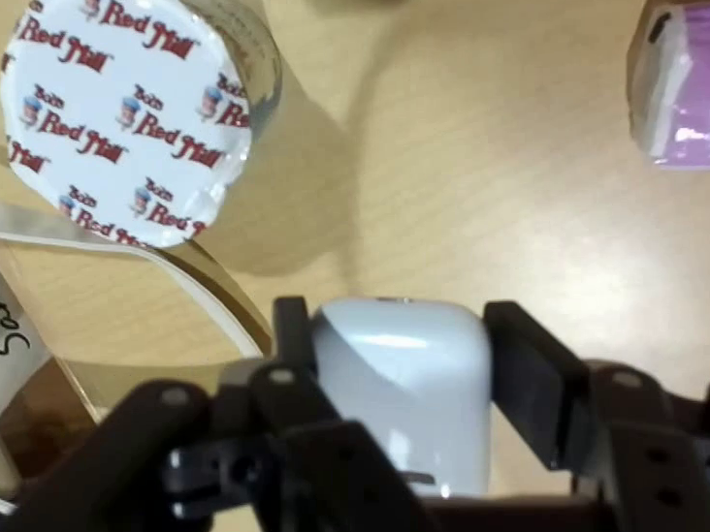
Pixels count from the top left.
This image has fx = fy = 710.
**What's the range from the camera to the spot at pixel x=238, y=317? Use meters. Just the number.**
0.374

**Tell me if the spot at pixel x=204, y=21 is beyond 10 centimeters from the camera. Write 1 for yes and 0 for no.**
1

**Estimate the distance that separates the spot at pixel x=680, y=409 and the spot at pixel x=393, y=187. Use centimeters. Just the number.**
20.9

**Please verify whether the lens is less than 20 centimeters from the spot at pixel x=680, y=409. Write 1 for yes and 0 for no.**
1

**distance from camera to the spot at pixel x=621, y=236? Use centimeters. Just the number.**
32.3

